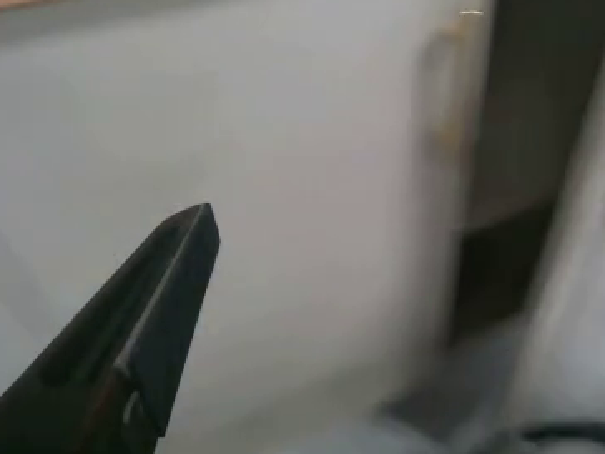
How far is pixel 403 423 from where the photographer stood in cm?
91.2

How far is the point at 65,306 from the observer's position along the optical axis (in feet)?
1.467

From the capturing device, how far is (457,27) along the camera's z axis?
1.400ft

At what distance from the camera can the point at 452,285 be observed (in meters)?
0.700

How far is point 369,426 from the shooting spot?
911 millimetres

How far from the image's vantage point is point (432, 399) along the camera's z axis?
93.3 cm

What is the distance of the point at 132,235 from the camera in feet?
1.403
